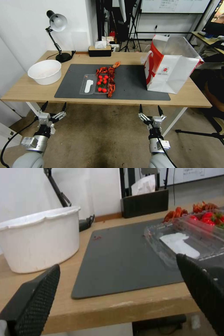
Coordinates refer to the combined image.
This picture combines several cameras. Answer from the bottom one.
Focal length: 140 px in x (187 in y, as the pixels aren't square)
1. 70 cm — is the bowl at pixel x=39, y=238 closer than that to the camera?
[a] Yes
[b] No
[a] Yes
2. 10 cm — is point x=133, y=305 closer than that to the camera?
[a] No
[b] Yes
[a] No
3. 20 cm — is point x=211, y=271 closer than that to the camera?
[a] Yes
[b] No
[a] Yes
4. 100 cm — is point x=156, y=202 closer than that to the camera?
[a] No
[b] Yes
[b] Yes
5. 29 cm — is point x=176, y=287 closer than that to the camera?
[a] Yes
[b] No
[a] Yes
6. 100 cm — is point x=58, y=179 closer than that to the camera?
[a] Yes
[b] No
[a] Yes
